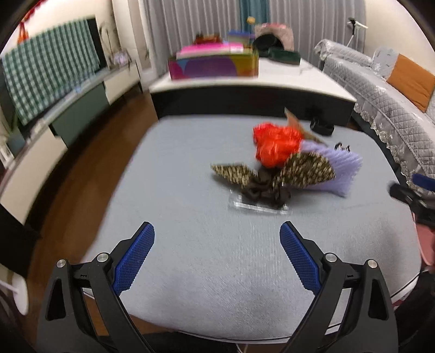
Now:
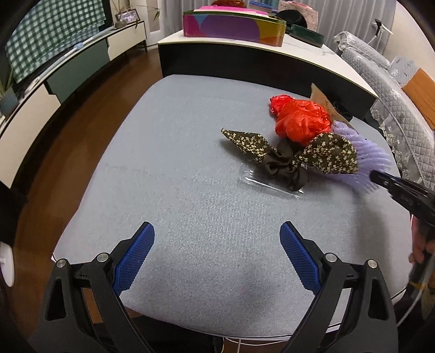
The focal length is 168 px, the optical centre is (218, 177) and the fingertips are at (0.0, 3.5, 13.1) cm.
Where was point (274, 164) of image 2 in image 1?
[255, 188]
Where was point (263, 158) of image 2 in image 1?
[246, 184]
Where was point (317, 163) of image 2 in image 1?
[293, 181]
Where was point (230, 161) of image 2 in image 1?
[220, 190]
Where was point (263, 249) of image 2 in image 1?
[255, 260]
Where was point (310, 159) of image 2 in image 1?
[286, 178]
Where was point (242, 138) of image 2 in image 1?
[229, 170]
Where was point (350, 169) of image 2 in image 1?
[326, 177]
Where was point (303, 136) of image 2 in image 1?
[274, 161]
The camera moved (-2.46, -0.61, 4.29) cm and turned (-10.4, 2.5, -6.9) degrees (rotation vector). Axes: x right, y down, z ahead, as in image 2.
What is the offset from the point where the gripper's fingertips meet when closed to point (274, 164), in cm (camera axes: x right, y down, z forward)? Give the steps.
Match in image 1: (255, 188)
Lens distortion: small
Without the rotation = (255, 188) rotated by (10.4, -2.5, 6.9) degrees = (248, 161)
Shift in x = 248 - 274 = -26 px
Pixels from centre = 248 - 218 = 30 px
Depth = (focal length * move right - pixels from centre * move ahead) / shift = (168 * (-2.46) - 30 * 4.29) / (-26) = (-413.28 - 128.7) / (-26) = -541.98 / (-26) = 20.8 cm
Right of the camera ≈ 7.3 cm
Down from the camera ≈ -1.7 cm
Offset = (right, down, depth) - fingertips = (7.3, -1.7, 20.8) - (0.0, 3.5, 13.1) = (7.3, -5.2, 7.7) cm
Between the fingers? no
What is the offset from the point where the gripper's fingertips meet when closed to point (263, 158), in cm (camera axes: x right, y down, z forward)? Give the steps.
Match in image 1: (246, 184)
Lens distortion: small
Without the rotation = (246, 184) rotated by (10.4, -2.5, 6.9) degrees = (239, 156)
Shift in x = 239 - 263 = -24 px
Pixels from centre = 239 - 218 = 21 px
Depth = (focal length * move right - pixels from centre * move ahead) / shift = (168 * (-2.46) - 21 * 4.29) / (-24) = (-413.28 - 90.09) / (-24) = -503.37 / (-24) = 21.0 cm
Right of the camera ≈ 5.8 cm
Down from the camera ≈ -2.5 cm
Offset = (right, down, depth) - fingertips = (5.8, -2.5, 21.0) - (0.0, 3.5, 13.1) = (5.8, -6.0, 7.9) cm
Between the fingers? no
